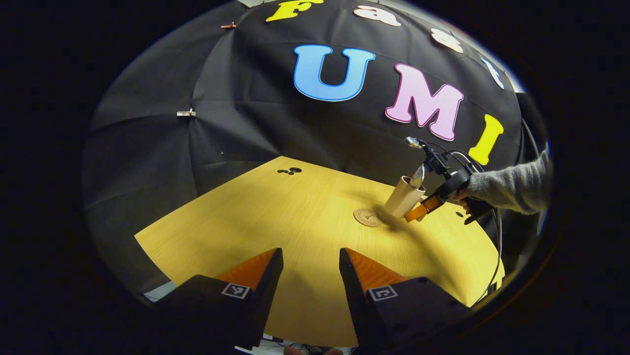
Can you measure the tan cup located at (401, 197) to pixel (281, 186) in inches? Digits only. 14.0
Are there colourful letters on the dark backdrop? Yes, there are.
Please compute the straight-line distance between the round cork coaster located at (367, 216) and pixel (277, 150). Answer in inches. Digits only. 21.6
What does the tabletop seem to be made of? It seems to be made of light-coloured wood.
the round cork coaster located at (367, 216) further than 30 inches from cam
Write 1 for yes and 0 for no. 0
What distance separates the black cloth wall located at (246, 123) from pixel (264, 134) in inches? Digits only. 4.3
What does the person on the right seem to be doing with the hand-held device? Gripping or moving a cup
